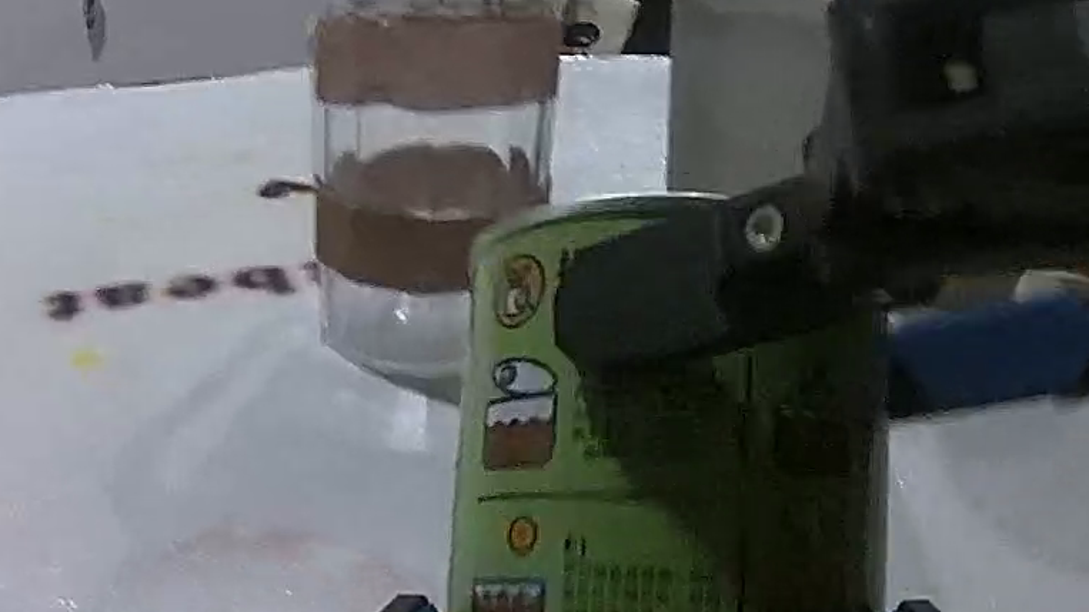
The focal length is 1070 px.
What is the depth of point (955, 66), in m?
0.090
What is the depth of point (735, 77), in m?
0.336
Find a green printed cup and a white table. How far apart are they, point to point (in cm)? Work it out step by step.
Green printed cup: at (667, 487), depth ~ 13.4 cm
White table: at (24, 471), depth ~ 24.8 cm
Offset across the image ~ 17.2 cm
Depth offset = 24.8 - 13.4 = 11.4 cm
Straight-line distance = sqrt(offset across the image**2 + depth offset**2) = sqrt(17.2**2 + 11.4**2) = 20.6 cm
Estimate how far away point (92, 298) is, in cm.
34.2
